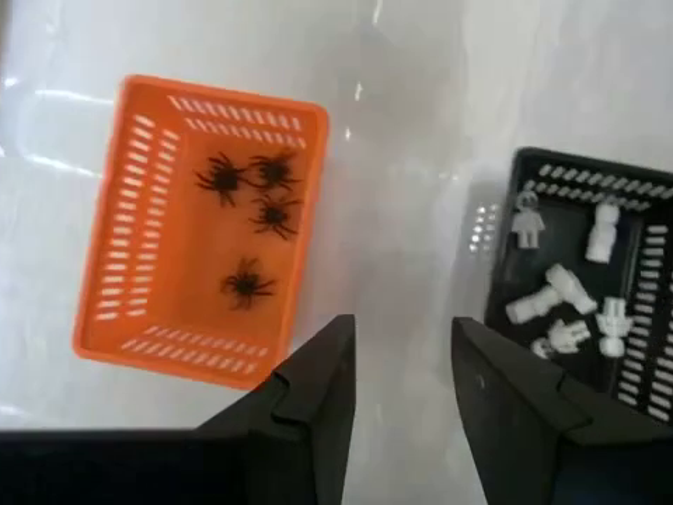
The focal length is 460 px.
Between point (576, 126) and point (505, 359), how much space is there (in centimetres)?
25.5

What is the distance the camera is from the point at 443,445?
0.282m

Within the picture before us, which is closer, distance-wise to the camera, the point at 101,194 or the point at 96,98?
the point at 101,194

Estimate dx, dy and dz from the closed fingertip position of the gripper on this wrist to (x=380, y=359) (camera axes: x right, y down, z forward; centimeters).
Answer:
(1.2, 4.8, 17.9)

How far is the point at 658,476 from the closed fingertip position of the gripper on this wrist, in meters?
0.070

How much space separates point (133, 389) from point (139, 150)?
15.3cm

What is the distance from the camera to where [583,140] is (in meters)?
0.279

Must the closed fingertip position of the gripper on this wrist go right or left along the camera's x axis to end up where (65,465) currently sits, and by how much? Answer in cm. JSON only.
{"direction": "left", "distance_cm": 3.8}

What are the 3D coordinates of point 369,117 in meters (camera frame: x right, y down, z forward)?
(0.022, -0.087, 0.292)

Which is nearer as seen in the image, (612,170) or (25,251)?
(612,170)

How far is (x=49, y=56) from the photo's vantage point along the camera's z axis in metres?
0.313

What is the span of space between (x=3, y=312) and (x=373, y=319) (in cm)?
24.6

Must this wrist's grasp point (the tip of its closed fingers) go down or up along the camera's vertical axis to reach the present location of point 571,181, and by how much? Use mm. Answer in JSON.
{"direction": "up", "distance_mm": 60}

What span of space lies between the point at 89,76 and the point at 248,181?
13.1cm

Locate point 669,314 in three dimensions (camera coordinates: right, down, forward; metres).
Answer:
(0.185, 0.035, 0.238)

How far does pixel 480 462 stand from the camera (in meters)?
0.085

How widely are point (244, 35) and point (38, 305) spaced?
0.733ft

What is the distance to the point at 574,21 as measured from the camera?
11.07 inches

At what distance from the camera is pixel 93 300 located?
0.249 metres

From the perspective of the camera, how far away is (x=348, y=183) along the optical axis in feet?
0.960

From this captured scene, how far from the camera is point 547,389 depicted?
67 mm

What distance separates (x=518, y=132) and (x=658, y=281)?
12.2 cm

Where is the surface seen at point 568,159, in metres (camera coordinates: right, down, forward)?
(0.120, -0.048, 0.227)

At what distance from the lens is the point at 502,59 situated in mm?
285
